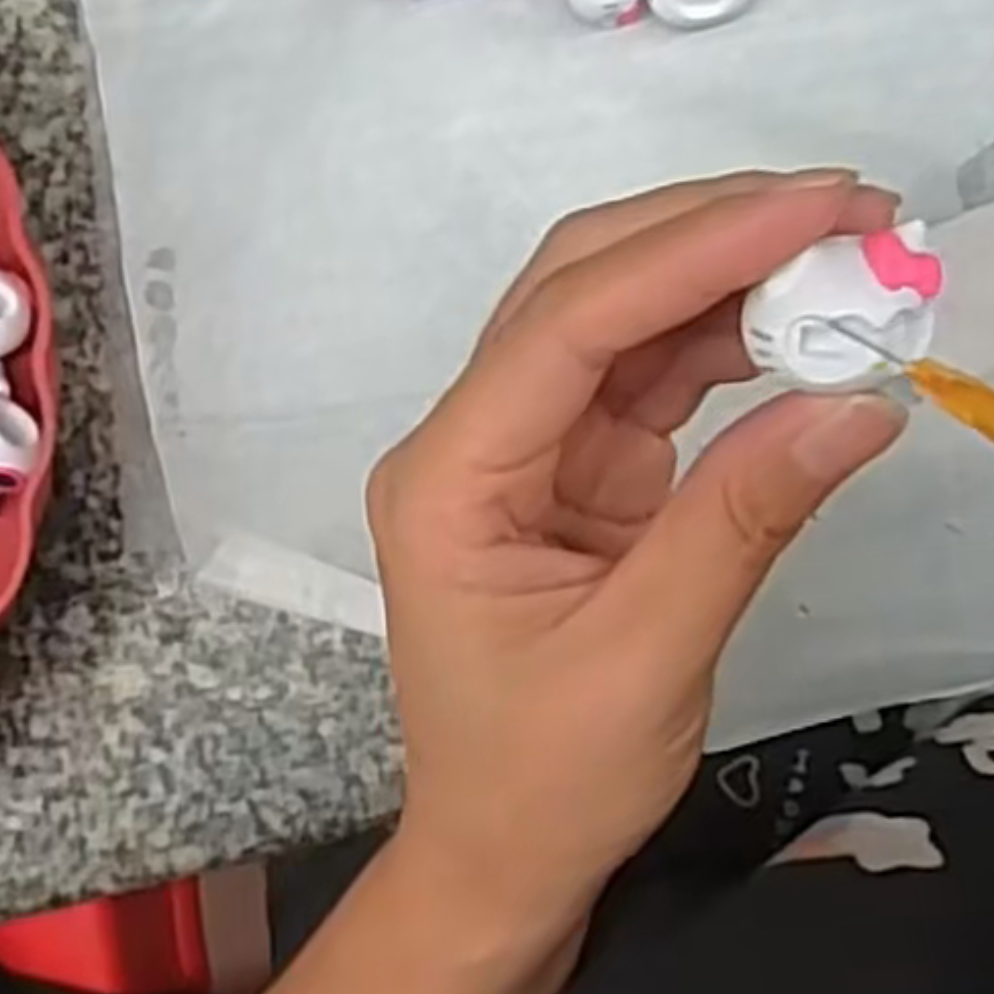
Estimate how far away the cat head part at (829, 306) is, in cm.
19.2
